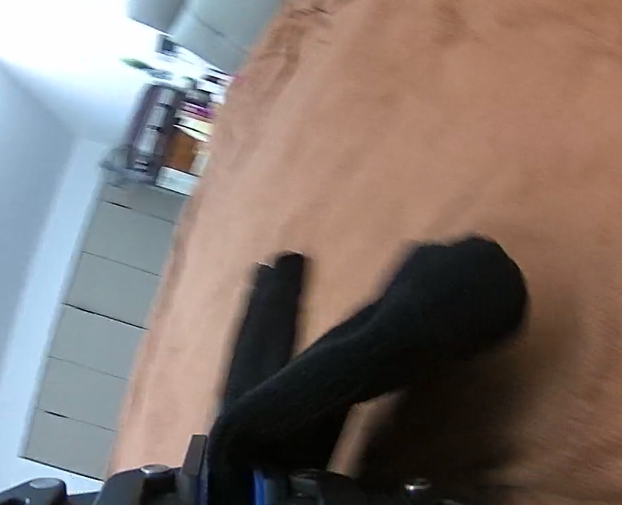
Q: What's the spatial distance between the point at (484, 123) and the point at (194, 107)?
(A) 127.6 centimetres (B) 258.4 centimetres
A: (B)
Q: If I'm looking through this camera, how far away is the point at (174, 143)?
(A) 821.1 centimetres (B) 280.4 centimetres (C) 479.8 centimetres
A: (B)
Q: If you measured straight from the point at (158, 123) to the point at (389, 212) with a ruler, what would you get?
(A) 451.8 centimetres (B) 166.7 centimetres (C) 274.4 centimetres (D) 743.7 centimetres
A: (C)
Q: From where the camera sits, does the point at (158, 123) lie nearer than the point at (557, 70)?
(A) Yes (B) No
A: (B)
